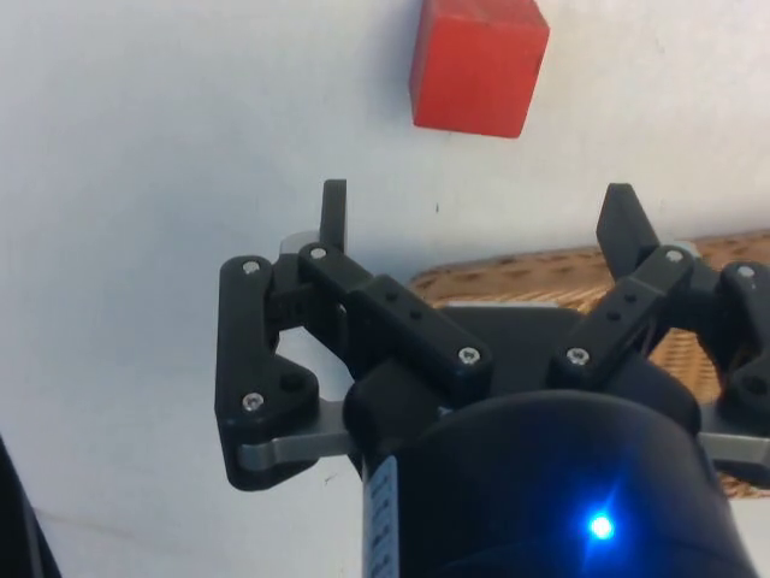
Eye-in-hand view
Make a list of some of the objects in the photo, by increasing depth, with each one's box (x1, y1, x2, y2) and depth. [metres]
red cube: [410, 0, 550, 137], 0.304 m
brown wicker basket: [413, 231, 770, 497], 0.381 m

